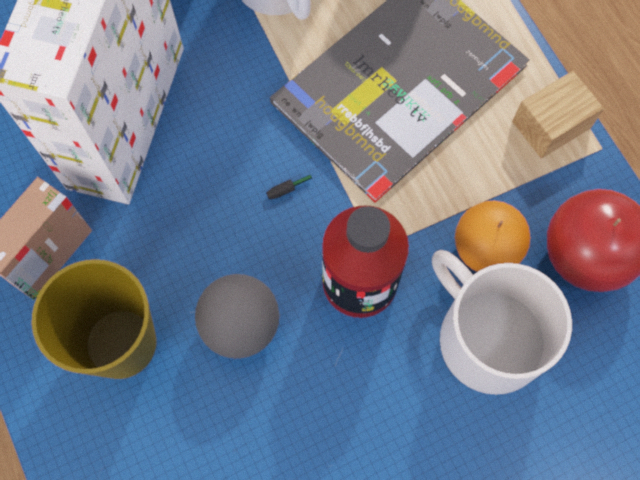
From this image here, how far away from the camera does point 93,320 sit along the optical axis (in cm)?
69.9

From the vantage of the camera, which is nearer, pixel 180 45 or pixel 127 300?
pixel 127 300

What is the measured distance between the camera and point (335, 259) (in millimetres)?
619

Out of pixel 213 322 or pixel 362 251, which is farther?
pixel 213 322

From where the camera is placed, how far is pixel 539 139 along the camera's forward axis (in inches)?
29.05

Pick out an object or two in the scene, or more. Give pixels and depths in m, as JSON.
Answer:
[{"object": "cup", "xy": [95, 320], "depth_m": 0.702}, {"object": "plug", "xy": [285, 188], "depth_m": 0.737}]

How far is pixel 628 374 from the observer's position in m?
0.695

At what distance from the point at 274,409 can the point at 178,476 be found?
0.298ft

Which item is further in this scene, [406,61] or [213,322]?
[406,61]

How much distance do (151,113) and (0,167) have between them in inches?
5.66

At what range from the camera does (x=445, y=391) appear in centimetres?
69.1

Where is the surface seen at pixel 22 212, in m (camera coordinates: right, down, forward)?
(-0.228, -0.021, 0.655)

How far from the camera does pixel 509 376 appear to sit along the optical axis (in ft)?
2.028

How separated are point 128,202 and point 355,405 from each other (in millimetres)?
261

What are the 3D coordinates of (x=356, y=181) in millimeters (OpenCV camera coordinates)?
(32, -51, 746)

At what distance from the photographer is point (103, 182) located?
27.72 inches

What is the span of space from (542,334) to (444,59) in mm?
262

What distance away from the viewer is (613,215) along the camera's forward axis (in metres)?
0.658
